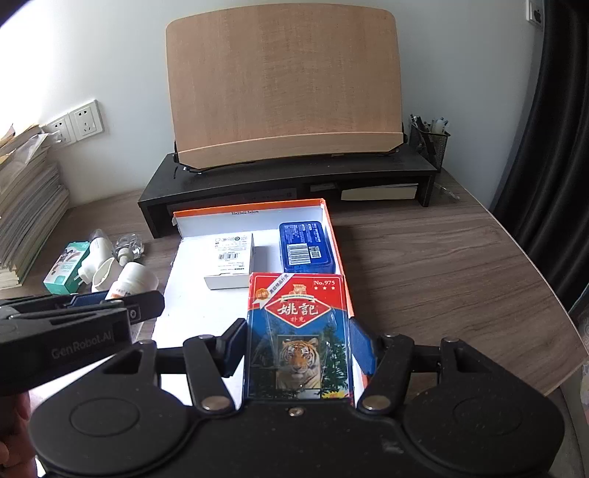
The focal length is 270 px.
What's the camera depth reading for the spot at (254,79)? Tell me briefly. Around 0.367 metres.
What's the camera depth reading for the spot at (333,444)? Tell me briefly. Around 0.045 metres.
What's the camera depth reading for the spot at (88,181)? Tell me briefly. Around 0.536 metres.
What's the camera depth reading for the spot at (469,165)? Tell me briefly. Around 0.645 metres.
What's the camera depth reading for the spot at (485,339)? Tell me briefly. Around 0.265 metres.
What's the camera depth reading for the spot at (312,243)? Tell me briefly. Around 0.346 metres.
